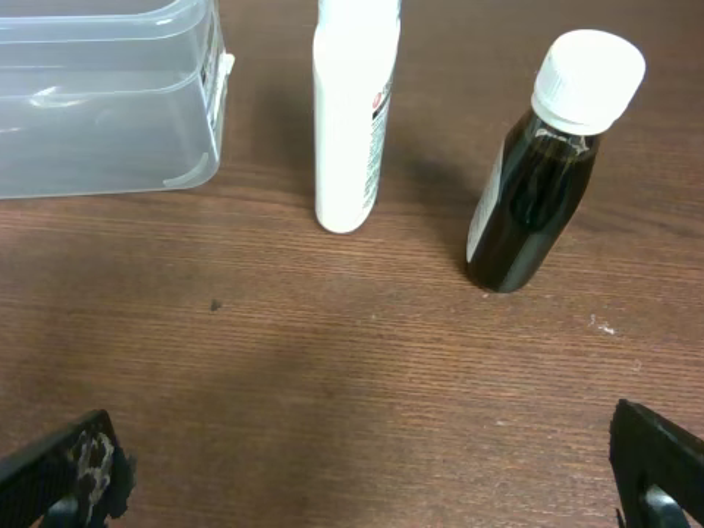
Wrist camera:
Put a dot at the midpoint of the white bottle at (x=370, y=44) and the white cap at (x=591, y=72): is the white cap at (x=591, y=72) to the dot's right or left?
right
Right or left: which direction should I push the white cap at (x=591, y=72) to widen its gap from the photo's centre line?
right
